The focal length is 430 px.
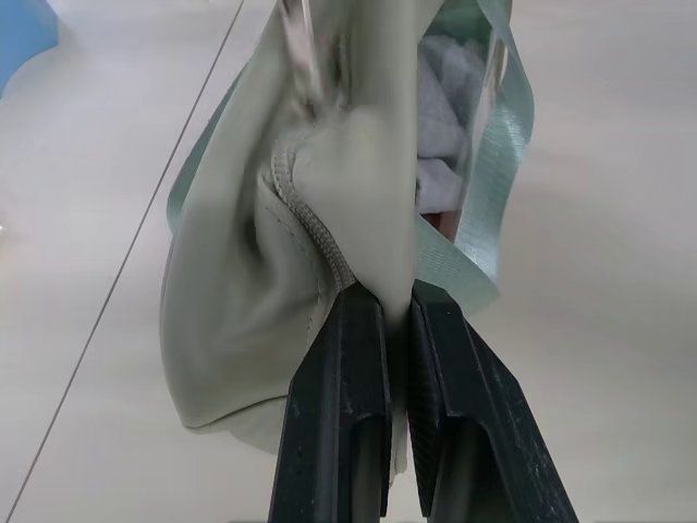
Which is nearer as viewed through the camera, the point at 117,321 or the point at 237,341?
the point at 237,341

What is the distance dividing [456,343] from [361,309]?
0.017 metres

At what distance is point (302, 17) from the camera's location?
0.308 feet

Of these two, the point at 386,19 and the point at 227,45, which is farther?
the point at 227,45

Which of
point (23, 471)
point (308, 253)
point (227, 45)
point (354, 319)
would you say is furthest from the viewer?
point (227, 45)

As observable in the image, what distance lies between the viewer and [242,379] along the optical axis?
10.4cm

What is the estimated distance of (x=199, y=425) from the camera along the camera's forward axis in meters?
0.108

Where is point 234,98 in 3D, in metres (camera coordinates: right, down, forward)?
(-0.026, -0.037, 0.097)

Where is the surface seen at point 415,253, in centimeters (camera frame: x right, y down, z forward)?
(1.3, -0.2, 8.3)

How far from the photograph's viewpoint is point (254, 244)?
0.099 meters

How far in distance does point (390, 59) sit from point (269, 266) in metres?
0.052

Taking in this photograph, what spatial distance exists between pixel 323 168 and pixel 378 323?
36mm

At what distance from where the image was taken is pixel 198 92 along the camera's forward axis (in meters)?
0.332

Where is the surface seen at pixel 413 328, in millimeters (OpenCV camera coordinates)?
(11, 12, 76)

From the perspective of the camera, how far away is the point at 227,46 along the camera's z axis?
354 millimetres

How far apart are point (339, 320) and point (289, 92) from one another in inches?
2.18

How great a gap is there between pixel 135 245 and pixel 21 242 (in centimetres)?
8.4

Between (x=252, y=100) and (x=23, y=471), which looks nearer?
(x=252, y=100)

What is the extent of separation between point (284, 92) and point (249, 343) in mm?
58

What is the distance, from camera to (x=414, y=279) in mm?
84

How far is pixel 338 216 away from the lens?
87 mm

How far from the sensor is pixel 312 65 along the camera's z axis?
95 mm

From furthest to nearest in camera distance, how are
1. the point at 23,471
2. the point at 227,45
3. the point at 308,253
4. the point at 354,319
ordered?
the point at 227,45 → the point at 23,471 → the point at 308,253 → the point at 354,319
